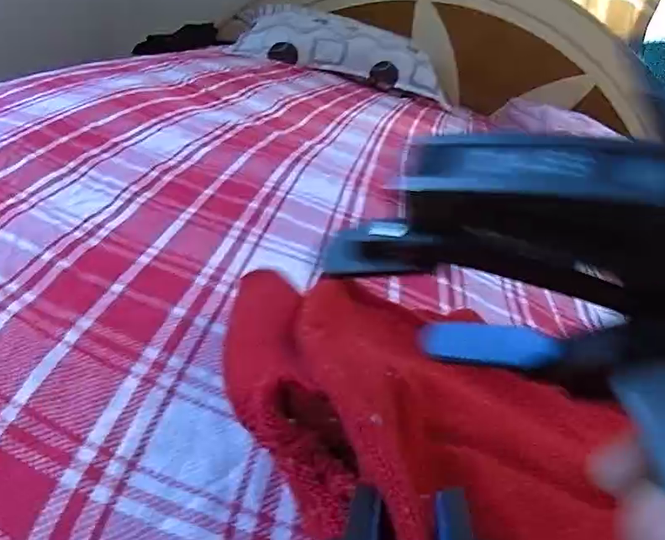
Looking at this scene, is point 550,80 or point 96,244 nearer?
point 96,244

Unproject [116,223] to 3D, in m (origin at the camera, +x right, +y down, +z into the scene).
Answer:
(-0.149, -0.037, 0.334)

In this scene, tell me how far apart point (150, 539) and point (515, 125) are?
1.495 m

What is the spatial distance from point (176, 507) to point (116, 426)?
4.5 cm

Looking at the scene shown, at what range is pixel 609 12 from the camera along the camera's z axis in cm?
144.7

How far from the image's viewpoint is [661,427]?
0.098 metres

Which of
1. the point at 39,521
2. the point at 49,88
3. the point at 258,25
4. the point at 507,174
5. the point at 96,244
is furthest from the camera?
the point at 258,25

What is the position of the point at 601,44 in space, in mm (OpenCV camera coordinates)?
(850, -809, 1446)

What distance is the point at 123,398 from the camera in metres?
0.206

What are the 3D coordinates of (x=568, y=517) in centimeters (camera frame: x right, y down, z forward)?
(9.5, 9.9, 17.5)

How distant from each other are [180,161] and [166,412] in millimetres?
307

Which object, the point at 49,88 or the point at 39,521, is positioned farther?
the point at 49,88

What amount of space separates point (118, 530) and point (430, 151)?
15.5 centimetres

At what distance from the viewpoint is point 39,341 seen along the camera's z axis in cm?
21.6

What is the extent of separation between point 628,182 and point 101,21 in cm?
205.6

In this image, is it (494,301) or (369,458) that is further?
(494,301)

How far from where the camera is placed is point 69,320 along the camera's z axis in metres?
0.237

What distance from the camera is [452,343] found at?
211 millimetres

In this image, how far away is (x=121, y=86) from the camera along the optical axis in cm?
62.6

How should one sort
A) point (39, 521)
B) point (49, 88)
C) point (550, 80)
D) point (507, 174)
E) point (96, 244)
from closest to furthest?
point (507, 174) < point (39, 521) < point (96, 244) < point (49, 88) < point (550, 80)

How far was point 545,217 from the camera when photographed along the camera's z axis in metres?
0.106

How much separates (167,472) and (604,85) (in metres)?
1.783

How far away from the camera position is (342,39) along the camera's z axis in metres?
1.250
